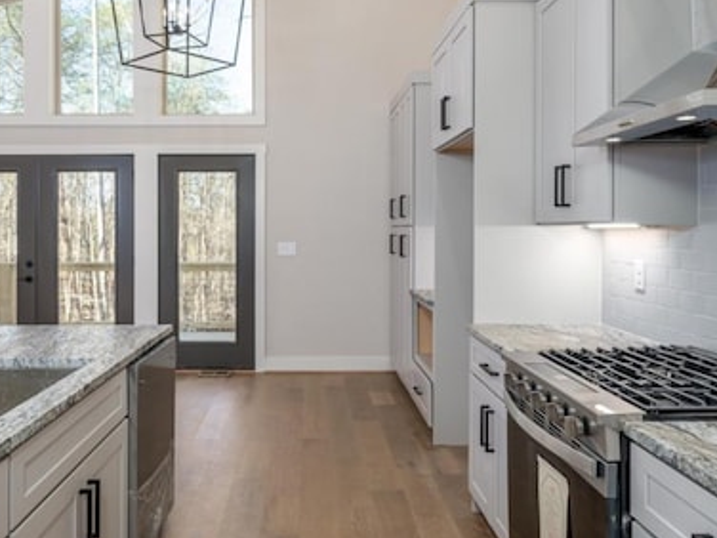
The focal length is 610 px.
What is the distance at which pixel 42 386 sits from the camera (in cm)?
201

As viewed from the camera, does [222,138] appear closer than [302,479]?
No

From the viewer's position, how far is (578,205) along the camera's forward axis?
2.49 meters

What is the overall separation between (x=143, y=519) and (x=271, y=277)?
3.40m

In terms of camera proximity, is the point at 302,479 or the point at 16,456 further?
the point at 302,479

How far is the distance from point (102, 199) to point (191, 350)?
1641 mm

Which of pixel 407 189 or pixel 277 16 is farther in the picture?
pixel 277 16

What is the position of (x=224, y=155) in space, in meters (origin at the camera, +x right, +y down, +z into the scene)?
(-1.25, -1.05, 5.45)

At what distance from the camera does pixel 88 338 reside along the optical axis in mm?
2344

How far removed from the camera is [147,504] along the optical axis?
2.29 metres

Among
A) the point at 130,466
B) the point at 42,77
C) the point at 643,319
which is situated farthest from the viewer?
the point at 42,77

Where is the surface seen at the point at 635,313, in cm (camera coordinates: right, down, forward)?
(114, 18, 266)

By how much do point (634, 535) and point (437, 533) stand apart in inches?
56.2

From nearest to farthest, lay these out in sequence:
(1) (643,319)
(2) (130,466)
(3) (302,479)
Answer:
(2) (130,466) < (1) (643,319) < (3) (302,479)

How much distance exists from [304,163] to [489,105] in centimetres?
284

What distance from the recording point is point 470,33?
291 cm

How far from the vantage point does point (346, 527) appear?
2.79 metres

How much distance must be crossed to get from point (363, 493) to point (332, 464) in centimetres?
39

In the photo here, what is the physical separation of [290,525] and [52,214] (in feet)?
13.2

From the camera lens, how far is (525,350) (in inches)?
91.0

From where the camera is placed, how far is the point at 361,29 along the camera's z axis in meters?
5.44

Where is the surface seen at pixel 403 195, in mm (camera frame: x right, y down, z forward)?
(326, -562, 4626)

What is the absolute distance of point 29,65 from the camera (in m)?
5.32
